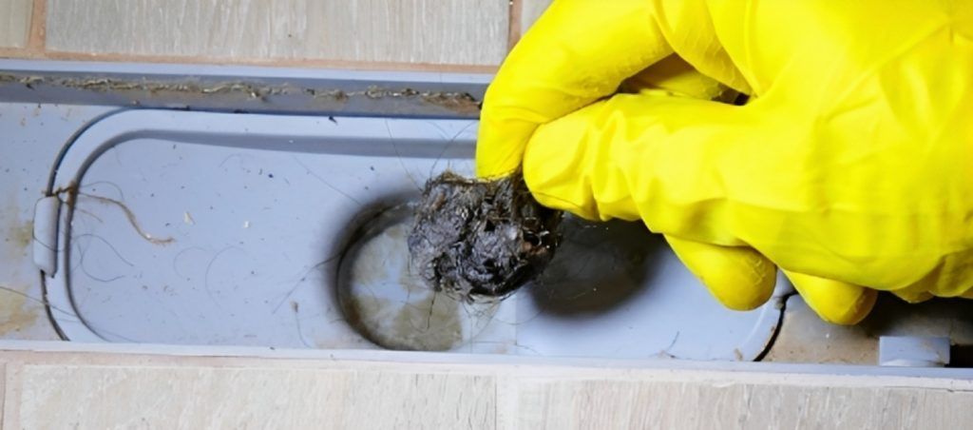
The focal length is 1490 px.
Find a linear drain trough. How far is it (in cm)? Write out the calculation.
Location: (333, 250)
Opposite edges: (41, 204), (776, 315)
Span in pixels = √((776 − 41)² + (315 − 204)²) = 743 px
Physical span ≈ 22.3 cm
Depth = focal length × physical span / span in pixels = 1490 × 22.3 / 743 = 44.7 cm
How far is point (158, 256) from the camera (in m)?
0.448
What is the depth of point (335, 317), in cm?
44.8
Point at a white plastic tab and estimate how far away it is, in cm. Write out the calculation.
Location: (46, 234)
Opposite edges: (46, 273), (47, 197)
Span in pixels = √((47 − 46)² + (273 − 197)²) = 76 px
Physical span ≈ 2.3 cm
Depth = focal length × physical span / span in pixels = 1490 × 2.3 / 76 = 45.1 cm
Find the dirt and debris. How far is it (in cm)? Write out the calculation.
Location: (481, 236)
Opposite edges: (409, 238), (557, 236)
Span in pixels = √((557 − 409)² + (238 − 236)²) = 148 px
Physical span ≈ 4.0 cm
Depth = focal length × physical span / span in pixels = 1490 × 4.0 / 148 = 40.3 cm
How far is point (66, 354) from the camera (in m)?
0.395
